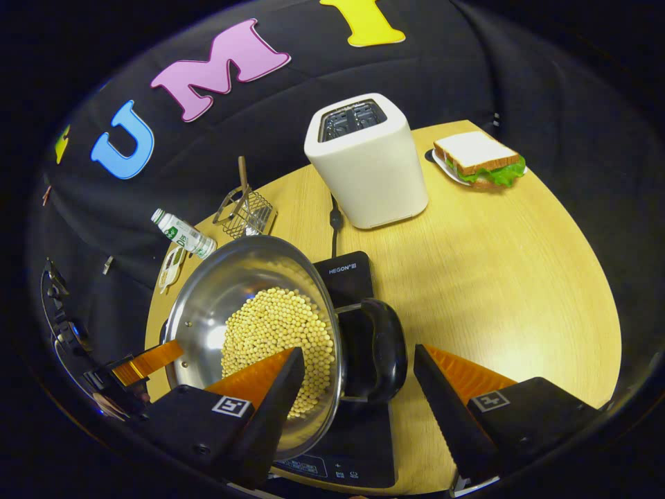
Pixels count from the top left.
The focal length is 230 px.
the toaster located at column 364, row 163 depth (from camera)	0.22 meters.
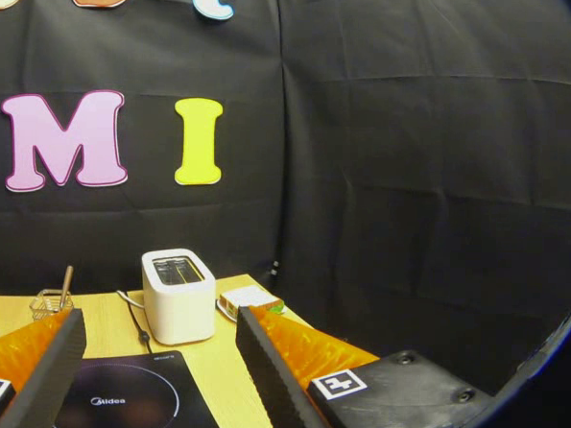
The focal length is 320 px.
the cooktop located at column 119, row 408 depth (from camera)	0.32 meters.
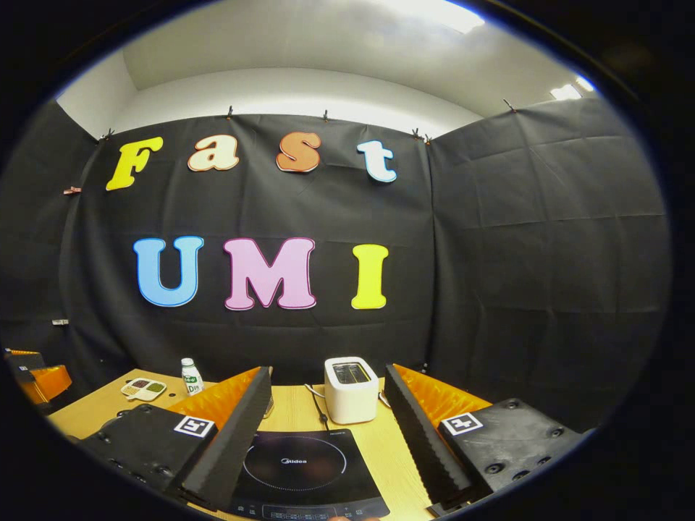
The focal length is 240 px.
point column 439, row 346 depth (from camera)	1.02 meters.
